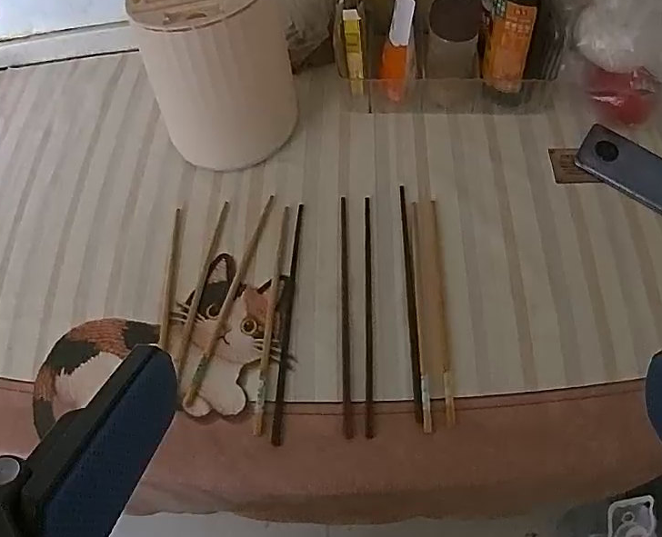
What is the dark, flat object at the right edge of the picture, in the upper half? It looks like a smartphone lying face down.
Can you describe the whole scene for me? Light and dark chopsticks are spread out in a rough row on a striped tablecloth with a cat picture and a pinkish border. Behind them are a pale round container and a clear organizer holding bottles and small packages, with a phone off to the right. Dark gripper fingers show at the left and right edges.
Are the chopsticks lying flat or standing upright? The chopsticks are lying flat on the table.
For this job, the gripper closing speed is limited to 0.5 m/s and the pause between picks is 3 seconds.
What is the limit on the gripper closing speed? The gripper closing speed is limited to 0.5 m/s.
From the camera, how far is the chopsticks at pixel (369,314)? 51.1 cm
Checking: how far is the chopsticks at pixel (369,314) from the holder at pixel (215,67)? 26.0 cm
